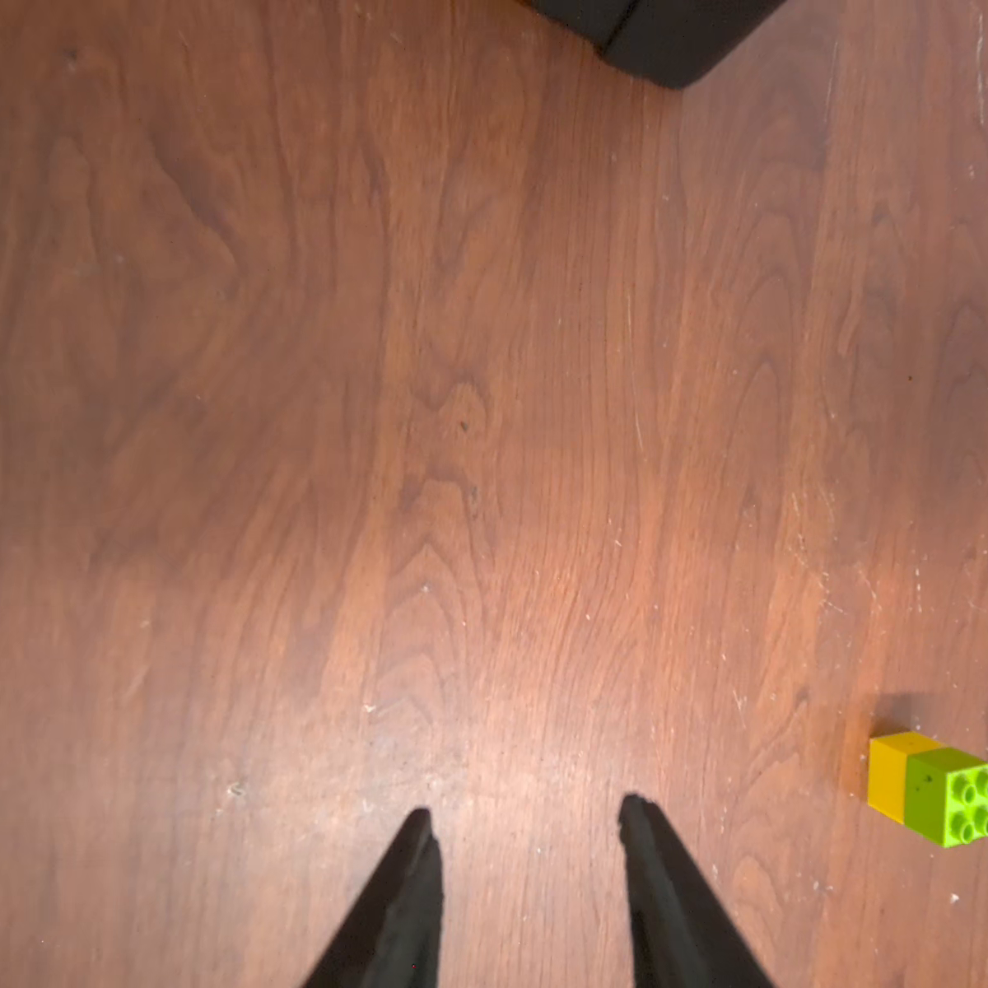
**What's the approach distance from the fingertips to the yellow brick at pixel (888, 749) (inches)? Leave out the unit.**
4.9

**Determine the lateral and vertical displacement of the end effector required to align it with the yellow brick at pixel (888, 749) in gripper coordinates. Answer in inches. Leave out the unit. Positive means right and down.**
[6.5, 5.3]

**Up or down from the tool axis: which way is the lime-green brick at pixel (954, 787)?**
down

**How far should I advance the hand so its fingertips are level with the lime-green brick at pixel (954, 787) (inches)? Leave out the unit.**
4.0

